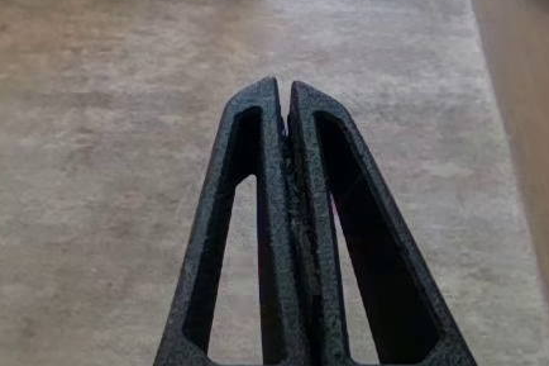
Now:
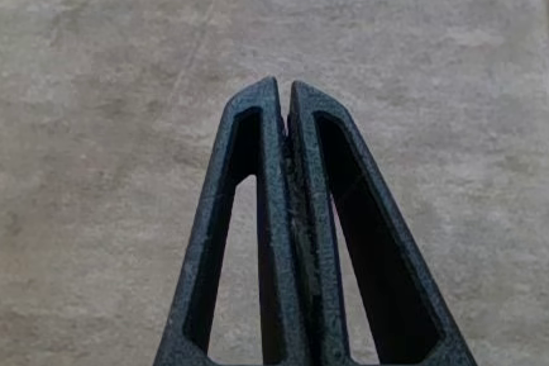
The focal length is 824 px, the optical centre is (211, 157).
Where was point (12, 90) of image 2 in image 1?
[30, 214]
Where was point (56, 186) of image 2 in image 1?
[68, 296]
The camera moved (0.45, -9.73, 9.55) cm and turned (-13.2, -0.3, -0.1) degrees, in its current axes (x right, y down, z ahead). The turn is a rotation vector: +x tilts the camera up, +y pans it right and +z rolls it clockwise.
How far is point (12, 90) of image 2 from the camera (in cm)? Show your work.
Same point in image 1: (30, 214)
Lens distortion: small
With the camera's turn undone = (30, 214) rotated by (13.2, 0.3, 0.1) degrees = (33, 23)
Shift in y = 23 - 90 = -67 px
Pixels from centre = 23 - 157 = -134 px
Depth = (focal length * move down - pixels from centre * move ahead) / shift = (824 * (-9.73) - (-134) * 9.55) / (-67) = (-8017.52 - (-1279.7)) / (-67) = -6737.82 / (-67) = 100.6 cm
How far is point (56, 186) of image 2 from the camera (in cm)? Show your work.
Same point in image 1: (68, 296)
Lens distortion: small
With the camera's turn undone = (68, 296) rotated by (13.2, 0.3, 0.1) degrees = (74, 105)
Shift in y = 105 - 186 = -81 px
Pixels from centre = 105 - 157 = -52 px
Depth = (focal length * move down - pixels from centre * move ahead) / shift = (824 * (-9.73) - (-52) * 9.55) / (-81) = (-8017.52 - (-496.6)) / (-81) = -7520.92 / (-81) = 92.9 cm
